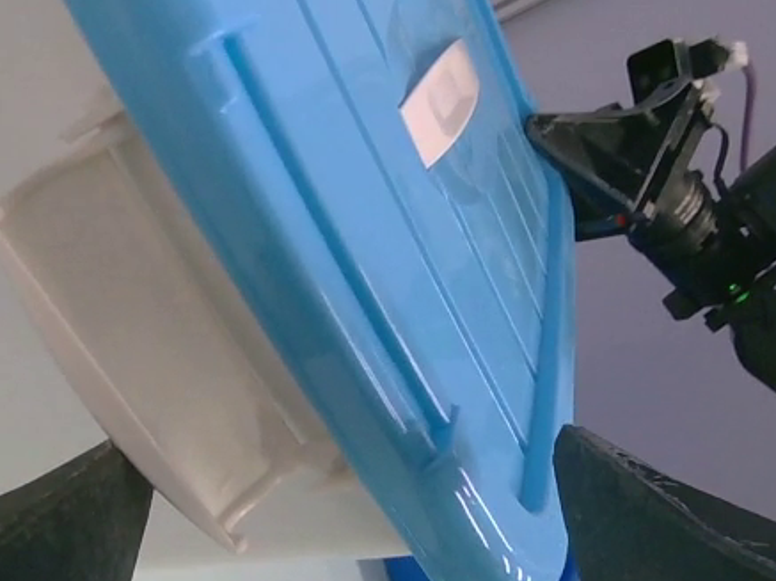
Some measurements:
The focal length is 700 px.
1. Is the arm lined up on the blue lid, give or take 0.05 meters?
No
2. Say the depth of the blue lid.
0.126 meters
